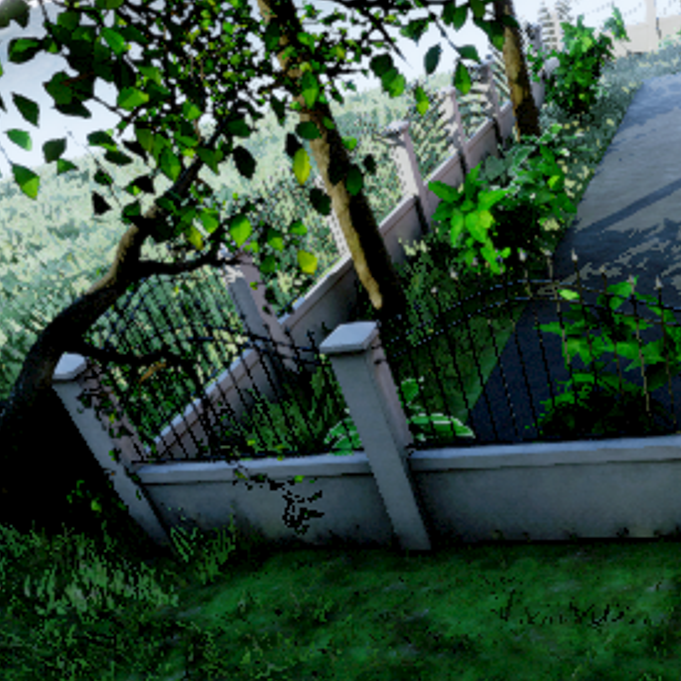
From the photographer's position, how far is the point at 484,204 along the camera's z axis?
12720 millimetres

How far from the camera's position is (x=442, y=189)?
12.9 m

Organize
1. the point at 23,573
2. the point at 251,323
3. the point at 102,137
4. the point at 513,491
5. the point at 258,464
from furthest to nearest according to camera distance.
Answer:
the point at 251,323, the point at 23,573, the point at 258,464, the point at 513,491, the point at 102,137

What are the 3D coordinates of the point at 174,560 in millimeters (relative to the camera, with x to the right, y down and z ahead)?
(-1826, 2538, 9116)

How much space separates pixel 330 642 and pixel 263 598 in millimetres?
1276

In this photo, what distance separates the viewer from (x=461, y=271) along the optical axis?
1466 cm

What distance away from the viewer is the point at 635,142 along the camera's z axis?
68.6 feet

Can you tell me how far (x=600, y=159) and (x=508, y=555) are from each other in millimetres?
15695

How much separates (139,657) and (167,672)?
0.48m

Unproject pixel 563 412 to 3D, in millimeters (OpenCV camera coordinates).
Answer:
(2091, 681, 7184)

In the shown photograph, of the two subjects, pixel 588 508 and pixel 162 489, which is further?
pixel 162 489

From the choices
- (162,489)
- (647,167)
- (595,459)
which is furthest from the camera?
(647,167)

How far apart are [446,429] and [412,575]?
260 centimetres

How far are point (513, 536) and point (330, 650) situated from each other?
82.3 inches

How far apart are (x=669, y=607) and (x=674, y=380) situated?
4.40 metres

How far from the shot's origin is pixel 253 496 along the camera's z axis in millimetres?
8657

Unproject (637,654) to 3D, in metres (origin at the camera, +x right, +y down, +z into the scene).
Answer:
(2.29, 2.43, 5.54)

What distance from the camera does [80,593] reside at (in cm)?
878

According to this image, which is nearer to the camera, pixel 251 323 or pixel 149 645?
pixel 149 645

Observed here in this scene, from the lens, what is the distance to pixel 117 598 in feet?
27.9

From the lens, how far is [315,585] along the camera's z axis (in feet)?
25.8

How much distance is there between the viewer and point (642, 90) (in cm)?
2666

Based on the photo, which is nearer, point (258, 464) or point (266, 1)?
point (258, 464)
